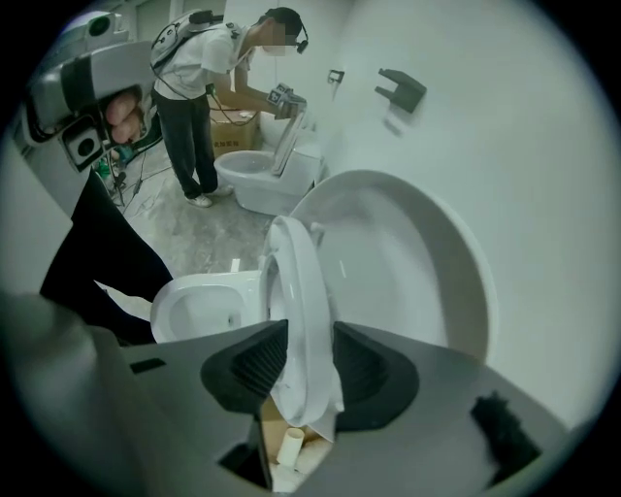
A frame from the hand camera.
| deeper object, the lid at pixel (x=407, y=261) vs the point at (x=437, y=304) | lid at pixel (x=407, y=261) |
| bowl pixel | (x=199, y=302) |
